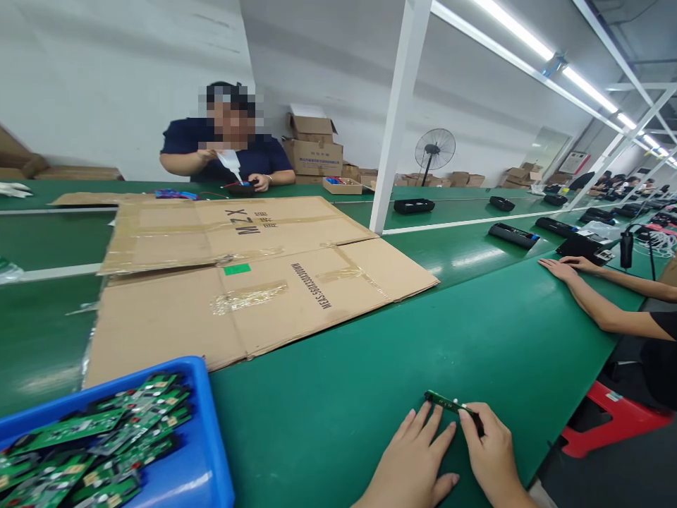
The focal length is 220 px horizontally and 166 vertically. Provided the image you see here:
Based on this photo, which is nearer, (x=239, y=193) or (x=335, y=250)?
(x=335, y=250)

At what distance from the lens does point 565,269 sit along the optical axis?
0.629m

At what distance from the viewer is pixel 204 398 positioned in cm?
38.2

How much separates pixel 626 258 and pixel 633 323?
58.5cm

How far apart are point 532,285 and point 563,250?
0.484 m

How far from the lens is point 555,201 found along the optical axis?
1.695 meters

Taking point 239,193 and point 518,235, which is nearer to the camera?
point 518,235

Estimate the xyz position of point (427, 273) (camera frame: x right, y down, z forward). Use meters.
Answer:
(0.265, 0.080, 0.647)

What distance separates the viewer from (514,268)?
716 mm

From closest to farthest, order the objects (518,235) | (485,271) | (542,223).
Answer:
(485,271), (518,235), (542,223)

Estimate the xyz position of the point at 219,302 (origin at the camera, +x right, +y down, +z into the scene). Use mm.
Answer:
(-232, 134, 578)

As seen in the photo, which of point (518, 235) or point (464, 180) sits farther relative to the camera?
point (464, 180)

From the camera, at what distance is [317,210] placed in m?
1.026

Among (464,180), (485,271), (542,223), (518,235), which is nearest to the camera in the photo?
(485,271)

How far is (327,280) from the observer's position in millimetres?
620

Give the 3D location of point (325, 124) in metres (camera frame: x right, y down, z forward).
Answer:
(-0.124, -1.885, 2.637)

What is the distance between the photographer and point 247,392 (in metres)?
0.400

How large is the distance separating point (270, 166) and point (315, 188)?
0.260 meters

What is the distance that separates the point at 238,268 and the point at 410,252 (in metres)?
0.485

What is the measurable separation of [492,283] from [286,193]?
1.158 metres

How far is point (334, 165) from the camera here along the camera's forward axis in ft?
9.908

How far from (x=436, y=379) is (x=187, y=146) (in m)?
1.491

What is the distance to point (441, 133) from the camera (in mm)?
2749
